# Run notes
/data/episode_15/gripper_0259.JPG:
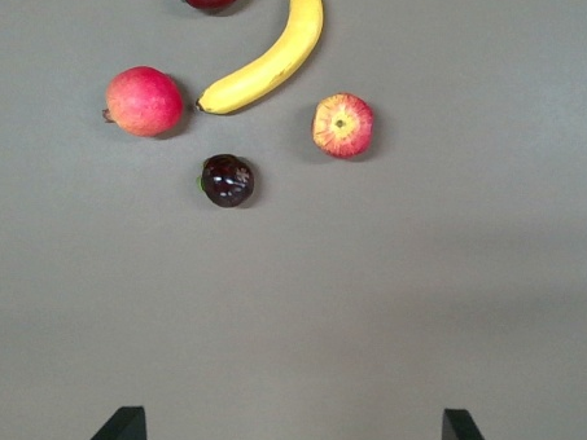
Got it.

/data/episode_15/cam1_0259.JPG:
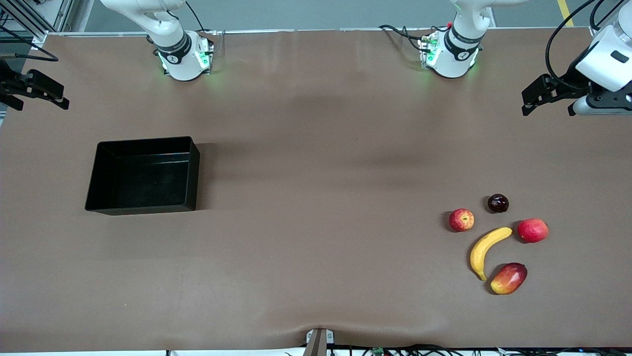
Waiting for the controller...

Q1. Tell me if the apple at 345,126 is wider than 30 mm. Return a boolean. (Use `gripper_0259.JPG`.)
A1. true

